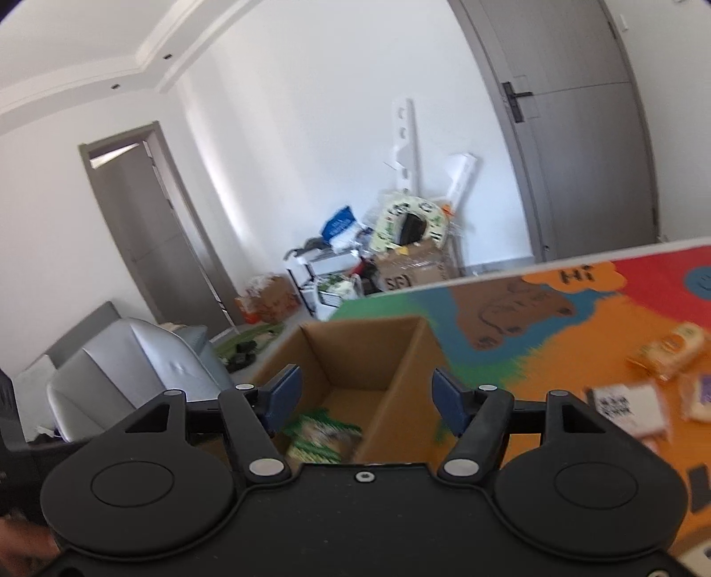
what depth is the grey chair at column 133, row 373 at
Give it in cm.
~72.3 cm
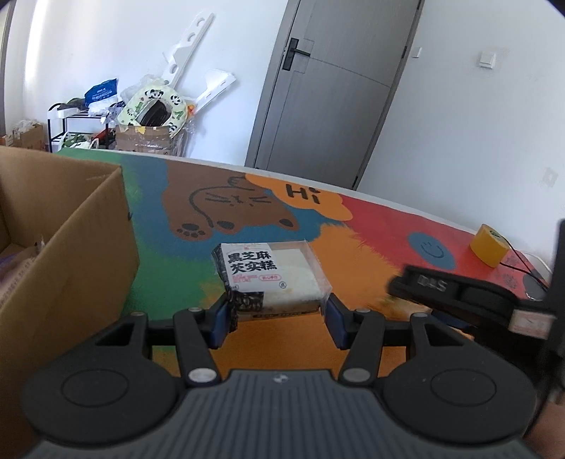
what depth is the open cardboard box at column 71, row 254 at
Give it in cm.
~8.4 cm
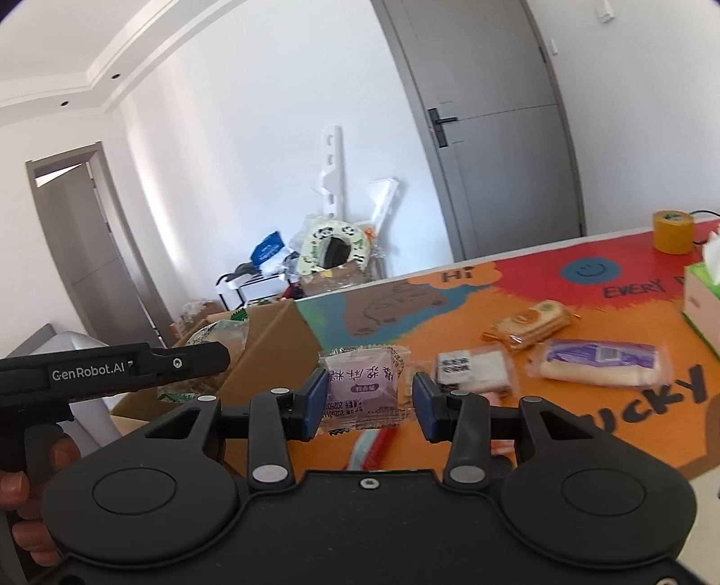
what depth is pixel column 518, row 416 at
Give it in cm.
~8.5 cm
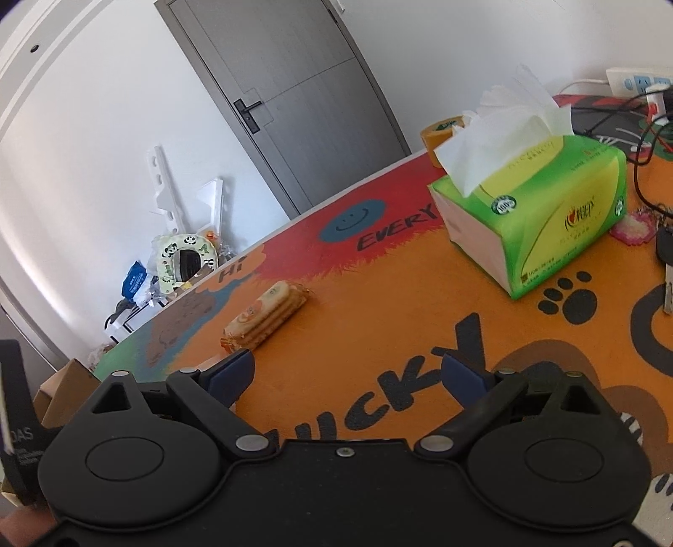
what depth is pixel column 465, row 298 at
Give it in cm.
~20.8 cm
